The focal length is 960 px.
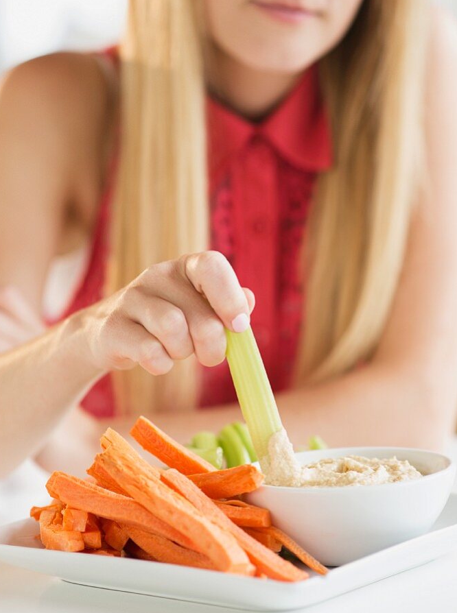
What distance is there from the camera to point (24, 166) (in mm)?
1602

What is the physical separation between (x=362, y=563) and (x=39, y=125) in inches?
47.0

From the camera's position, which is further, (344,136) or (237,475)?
(344,136)

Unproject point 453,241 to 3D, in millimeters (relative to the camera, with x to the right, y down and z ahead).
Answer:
(381, -110, 1622)

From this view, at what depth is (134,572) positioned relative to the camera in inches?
24.8

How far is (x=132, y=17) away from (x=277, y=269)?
514 millimetres

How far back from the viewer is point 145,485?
0.65 m

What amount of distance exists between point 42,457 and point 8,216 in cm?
45

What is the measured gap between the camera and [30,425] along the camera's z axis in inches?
41.3

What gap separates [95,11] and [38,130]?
2.56 meters

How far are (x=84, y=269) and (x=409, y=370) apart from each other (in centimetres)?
70

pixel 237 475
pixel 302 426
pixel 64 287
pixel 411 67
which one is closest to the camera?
pixel 237 475

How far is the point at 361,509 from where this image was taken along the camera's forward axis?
644 mm

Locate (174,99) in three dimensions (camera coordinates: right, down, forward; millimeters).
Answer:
(-90, -346, 1603)

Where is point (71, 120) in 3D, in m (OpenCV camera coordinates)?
(-0.27, -0.32, 1.67)

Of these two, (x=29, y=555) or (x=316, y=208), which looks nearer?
(x=29, y=555)

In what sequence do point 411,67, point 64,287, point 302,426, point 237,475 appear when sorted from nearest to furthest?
1. point 237,475
2. point 302,426
3. point 411,67
4. point 64,287

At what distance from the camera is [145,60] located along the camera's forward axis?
1620mm

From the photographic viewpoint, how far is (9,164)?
159cm

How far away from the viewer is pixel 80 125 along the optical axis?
1.69 metres

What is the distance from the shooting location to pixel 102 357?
0.87 meters

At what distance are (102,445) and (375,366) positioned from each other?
84cm

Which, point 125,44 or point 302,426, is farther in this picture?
point 125,44
